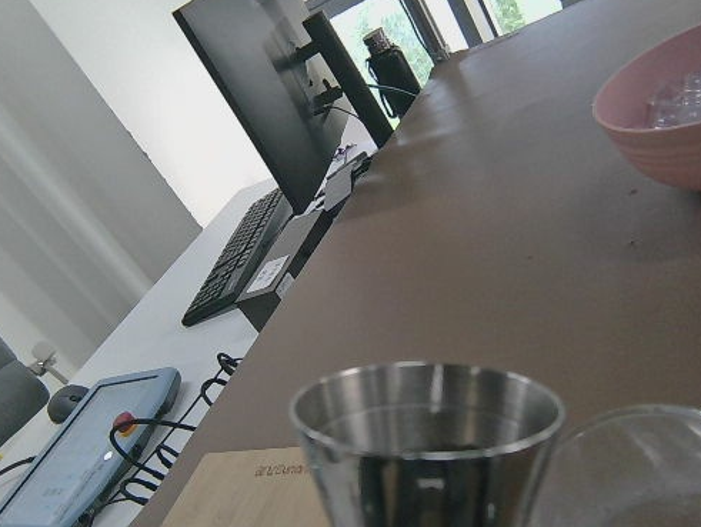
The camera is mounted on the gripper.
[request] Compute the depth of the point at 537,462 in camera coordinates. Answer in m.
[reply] 0.183 m, roughly.
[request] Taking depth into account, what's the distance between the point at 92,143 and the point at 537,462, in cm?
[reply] About 240.0 cm apart.
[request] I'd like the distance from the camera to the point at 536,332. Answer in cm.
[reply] Maybe 53.5 cm.
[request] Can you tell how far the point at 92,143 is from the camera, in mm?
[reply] Roughly 2338 mm from the viewpoint.
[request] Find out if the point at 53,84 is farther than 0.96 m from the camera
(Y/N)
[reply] Y
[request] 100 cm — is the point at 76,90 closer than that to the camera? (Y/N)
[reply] N
